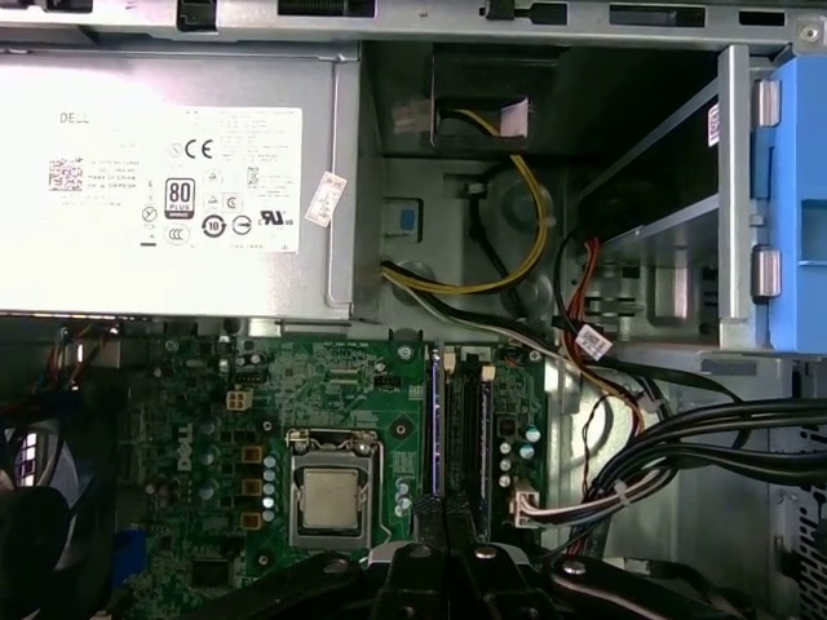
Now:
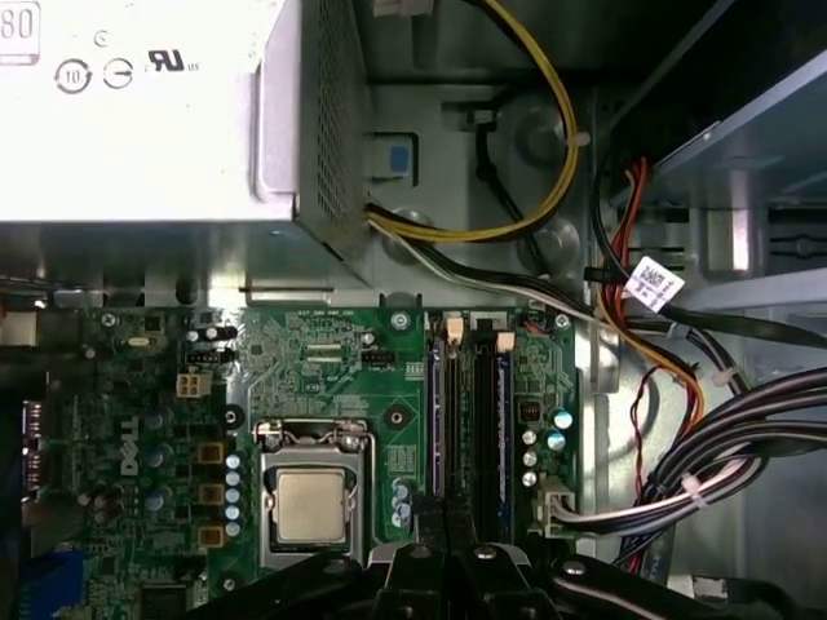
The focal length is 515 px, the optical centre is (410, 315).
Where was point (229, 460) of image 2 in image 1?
[266, 460]
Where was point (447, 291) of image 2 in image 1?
[443, 327]
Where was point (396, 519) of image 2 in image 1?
[398, 511]
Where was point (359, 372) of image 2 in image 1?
[372, 392]
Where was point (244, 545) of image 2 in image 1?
[276, 529]
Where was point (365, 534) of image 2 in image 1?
[373, 522]
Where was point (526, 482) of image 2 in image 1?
[502, 483]
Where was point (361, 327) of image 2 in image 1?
[374, 356]
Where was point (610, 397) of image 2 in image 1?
[573, 416]
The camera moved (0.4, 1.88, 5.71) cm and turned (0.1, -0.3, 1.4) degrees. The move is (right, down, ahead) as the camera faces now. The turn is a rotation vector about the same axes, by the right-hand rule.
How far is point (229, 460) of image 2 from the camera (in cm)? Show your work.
In image 1: (266, 460)
Lens distortion: small
Without the rotation = (266, 460) rotated by (-0.1, 0.3, -1.4) degrees = (272, 464)
Disparity in x = 272 - 229 = 43 px
Pixels from centre = 272 - 410 = -138 px
Depth = (focal length · move right - pixels from centre · move ahead) / disparity = (515 · 0.4 - (-138) · 5.71) / 43 = (206 - (-787.98)) / 43 = 993.98 / 43 = 23.1 cm
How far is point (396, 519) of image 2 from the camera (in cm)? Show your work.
In image 1: (398, 511)
Lens distortion: small
Without the rotation = (398, 511) rotated by (-0.1, 0.3, -1.4) degrees = (405, 512)
Disparity in x = 405 - 396 = 9 px, too small to triangulate
Depth ≈ 22.6 cm
